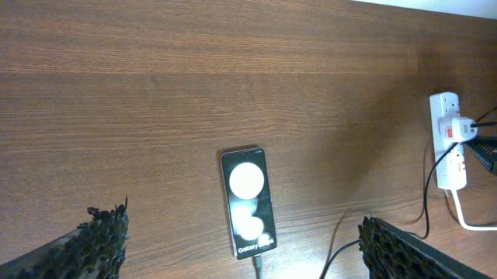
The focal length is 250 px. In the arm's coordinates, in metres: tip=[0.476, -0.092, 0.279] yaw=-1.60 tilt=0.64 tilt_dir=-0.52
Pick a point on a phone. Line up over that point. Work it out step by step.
Phone: at (242, 162)
Going straight down, the gripper lands at: (182, 180)
Offset right in the picture ≈ 0.089 m
Offset up in the picture ≈ 0.028 m
Picture right, in the arm's axes = (cos(yaw), sin(yaw)) = (cos(-1.60), sin(-1.60)) = (-0.029, -1.000)
Picture up, in the arm's axes = (-sin(yaw), cos(yaw)) = (1.000, -0.029)
Move = offset right × picture right + offset up × picture up = 0.089 × (-0.029, -1.000) + 0.028 × (1.000, -0.029) = (0.025, -0.090) m
Goal = tip + move = (0.476, -0.092) + (0.025, -0.090) = (0.501, -0.182) m
Distance to move = √(0.025² + (-0.090)²) = 0.093 m
Already lined up (within 0.02 m)? 0.093 ≥ 0.02, so no
